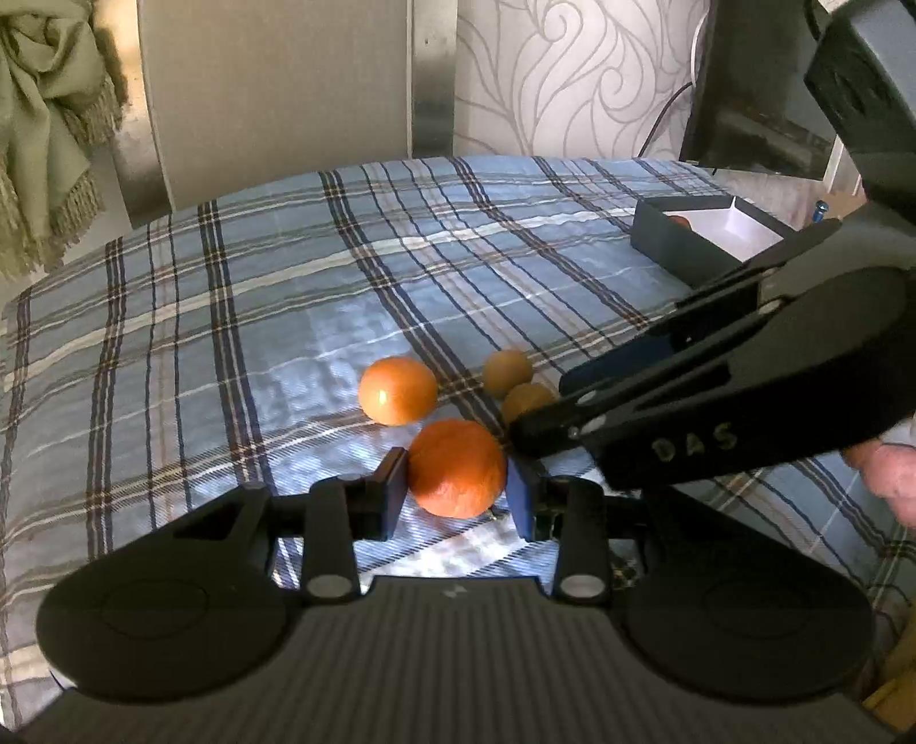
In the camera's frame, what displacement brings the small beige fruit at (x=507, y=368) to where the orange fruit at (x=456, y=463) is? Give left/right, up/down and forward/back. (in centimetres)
2.4 left; 3.0 down; 6.1 back
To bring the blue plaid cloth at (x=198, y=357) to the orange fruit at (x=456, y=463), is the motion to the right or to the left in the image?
right
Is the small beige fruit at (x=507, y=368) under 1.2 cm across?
no
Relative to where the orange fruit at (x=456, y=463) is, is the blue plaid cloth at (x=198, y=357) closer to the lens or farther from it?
farther
